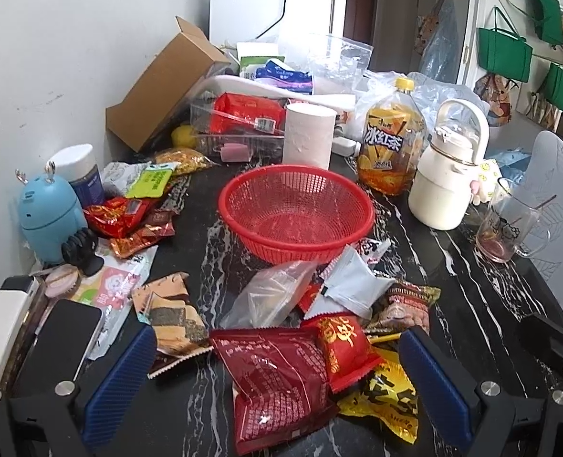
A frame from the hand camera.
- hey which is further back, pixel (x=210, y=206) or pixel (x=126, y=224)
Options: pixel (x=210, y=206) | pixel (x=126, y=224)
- pixel (x=210, y=206)
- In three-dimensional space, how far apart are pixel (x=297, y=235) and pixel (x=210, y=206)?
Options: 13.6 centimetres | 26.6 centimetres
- 13.6 centimetres
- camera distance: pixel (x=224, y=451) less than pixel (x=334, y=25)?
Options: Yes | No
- Yes
